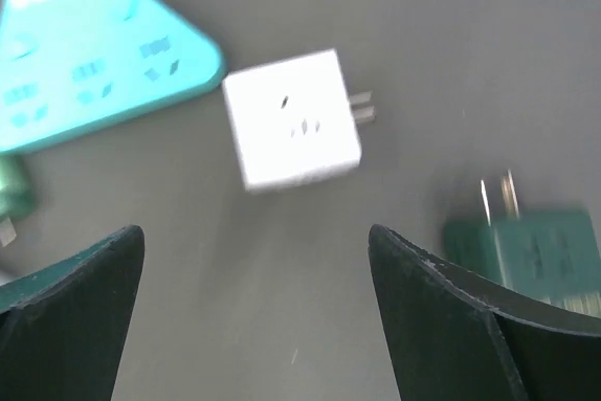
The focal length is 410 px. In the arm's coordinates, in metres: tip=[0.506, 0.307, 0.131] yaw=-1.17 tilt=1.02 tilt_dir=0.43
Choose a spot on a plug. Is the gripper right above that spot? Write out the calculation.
Plug: pixel (539, 253)
Going straight down, the gripper lands at: (264, 237)
Offset right in the image ≈ 0.132 m
Offset up in the image ≈ -0.007 m
Image right, in the arm's axes = (cos(yaw), sin(yaw)) = (cos(-1.17), sin(-1.17)) = (0.390, -0.921)
Image up, in the arm's axes = (-sin(yaw), cos(yaw)) = (0.921, 0.390)
Move = offset right × image right + offset up × image up = 0.132 × (0.390, -0.921) + (-0.007) × (0.921, 0.390) = (0.045, -0.124) m
Goal = tip + move = (0.506, 0.307) + (0.045, -0.124) = (0.551, 0.183) m
Distance to move = √(0.045² + (-0.124)²) = 0.132 m
Lined up (within 0.02 m)? 0.132 ≥ 0.02, so no
